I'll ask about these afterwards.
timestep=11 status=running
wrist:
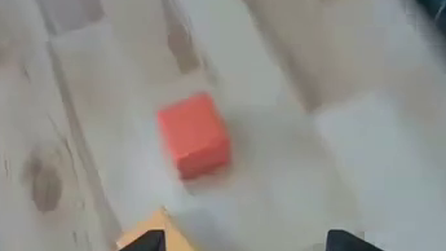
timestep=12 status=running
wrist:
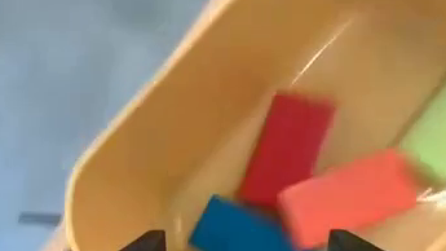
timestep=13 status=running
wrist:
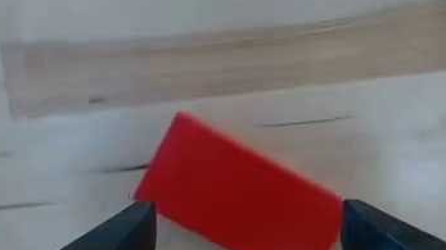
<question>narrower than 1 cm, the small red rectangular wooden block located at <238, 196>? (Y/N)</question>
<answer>N</answer>
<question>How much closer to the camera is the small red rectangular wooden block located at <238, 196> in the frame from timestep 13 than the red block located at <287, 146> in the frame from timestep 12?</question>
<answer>8.1 cm</answer>
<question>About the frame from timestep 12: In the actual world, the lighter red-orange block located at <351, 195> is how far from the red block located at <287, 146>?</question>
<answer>3.9 cm</answer>
